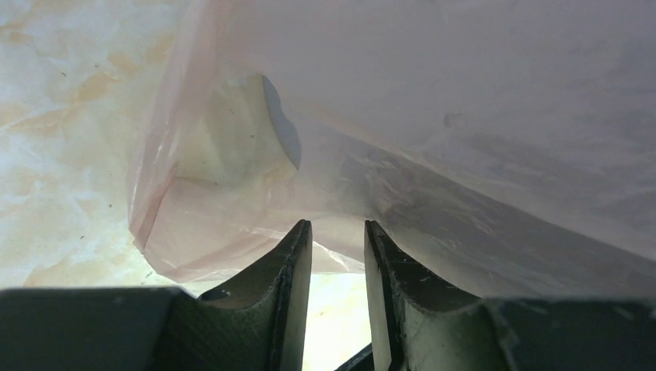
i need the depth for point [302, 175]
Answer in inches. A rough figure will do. Somewhere near 8 in.
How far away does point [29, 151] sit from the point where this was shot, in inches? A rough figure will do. Maybe 6 in.
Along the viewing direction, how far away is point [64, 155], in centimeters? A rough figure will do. Looks like 15 cm.
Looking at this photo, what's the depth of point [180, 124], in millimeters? It's about 175 mm away.
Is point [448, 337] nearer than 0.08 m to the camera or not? yes
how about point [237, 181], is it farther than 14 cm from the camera yes
